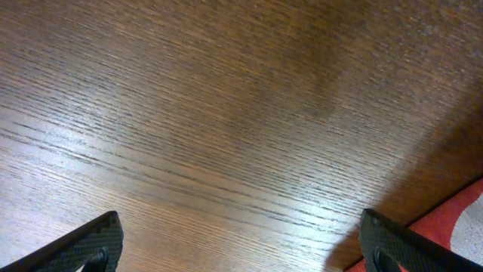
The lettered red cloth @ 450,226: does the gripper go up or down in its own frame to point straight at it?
down
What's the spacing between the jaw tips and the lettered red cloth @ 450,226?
4.3in
